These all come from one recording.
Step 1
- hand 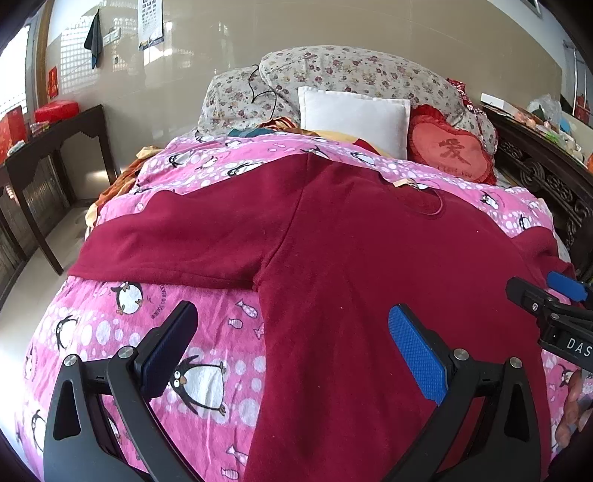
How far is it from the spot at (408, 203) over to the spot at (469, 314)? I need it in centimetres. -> 15.6
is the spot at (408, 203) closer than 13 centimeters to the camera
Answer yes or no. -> No
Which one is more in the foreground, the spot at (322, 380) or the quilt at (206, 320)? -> spot at (322, 380)
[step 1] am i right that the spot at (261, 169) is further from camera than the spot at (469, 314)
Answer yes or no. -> Yes
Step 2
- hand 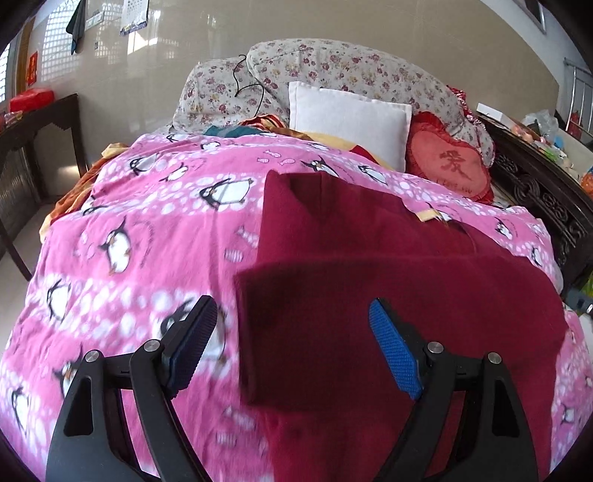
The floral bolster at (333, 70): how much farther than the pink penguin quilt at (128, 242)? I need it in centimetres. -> 44.8
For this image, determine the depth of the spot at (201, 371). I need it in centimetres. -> 12.8
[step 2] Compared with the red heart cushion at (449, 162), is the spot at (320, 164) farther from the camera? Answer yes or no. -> No
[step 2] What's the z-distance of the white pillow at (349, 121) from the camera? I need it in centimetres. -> 58.9
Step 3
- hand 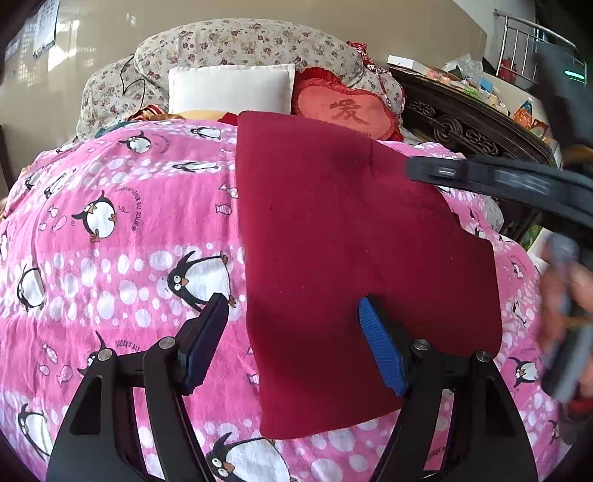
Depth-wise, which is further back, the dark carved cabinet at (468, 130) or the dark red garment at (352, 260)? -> dark carved cabinet
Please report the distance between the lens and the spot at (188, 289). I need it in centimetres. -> 15.4
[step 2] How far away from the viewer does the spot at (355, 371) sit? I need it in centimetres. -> 11.4
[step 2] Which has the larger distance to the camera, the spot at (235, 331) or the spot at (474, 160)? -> spot at (474, 160)
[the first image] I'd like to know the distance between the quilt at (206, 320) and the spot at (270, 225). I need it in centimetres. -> 11.3
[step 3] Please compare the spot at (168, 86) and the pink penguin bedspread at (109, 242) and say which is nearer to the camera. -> pink penguin bedspread at (109, 242)
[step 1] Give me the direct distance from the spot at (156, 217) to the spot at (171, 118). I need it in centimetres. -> 120.9
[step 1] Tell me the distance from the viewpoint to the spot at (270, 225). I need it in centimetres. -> 23.3
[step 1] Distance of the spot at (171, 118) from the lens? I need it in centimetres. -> 105.9
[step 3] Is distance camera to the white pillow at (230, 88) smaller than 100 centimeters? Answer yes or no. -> Yes
